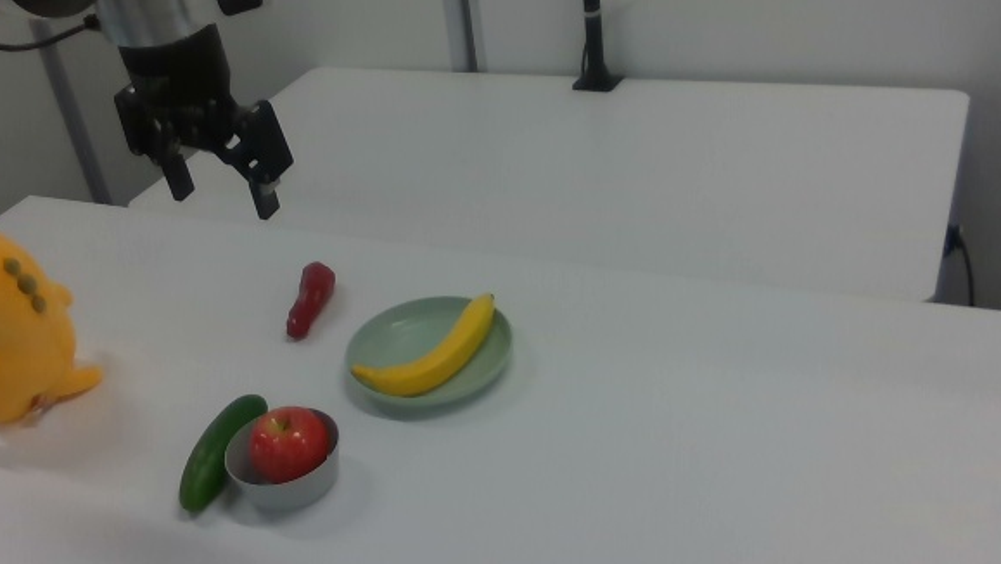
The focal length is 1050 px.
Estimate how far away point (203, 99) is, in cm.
80.0
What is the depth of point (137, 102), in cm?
86.1
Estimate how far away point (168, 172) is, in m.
0.89
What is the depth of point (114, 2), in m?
0.74
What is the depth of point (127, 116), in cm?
86.6
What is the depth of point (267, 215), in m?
0.87
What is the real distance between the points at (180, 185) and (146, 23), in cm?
19.1
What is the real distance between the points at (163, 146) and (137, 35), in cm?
12.7
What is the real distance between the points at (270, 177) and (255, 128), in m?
0.04
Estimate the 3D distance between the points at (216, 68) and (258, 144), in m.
0.07
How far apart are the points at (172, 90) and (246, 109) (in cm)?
5.7
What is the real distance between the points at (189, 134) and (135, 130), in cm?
5.9
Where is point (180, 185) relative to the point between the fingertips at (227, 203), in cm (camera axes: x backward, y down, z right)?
-0.9, -1.6, -4.2
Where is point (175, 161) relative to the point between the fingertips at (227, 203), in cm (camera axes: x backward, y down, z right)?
0.3, -3.5, -4.4
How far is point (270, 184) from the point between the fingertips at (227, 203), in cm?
6.1
